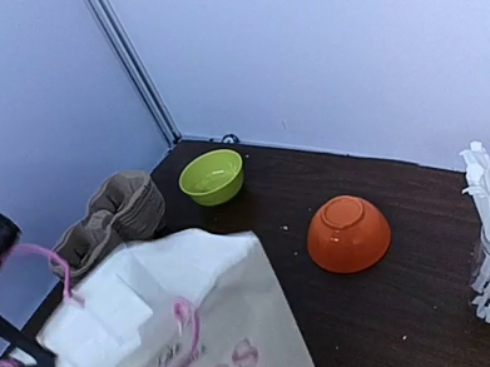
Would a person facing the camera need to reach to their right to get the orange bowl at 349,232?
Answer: no
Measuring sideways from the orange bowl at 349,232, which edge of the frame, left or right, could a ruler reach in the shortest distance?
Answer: right
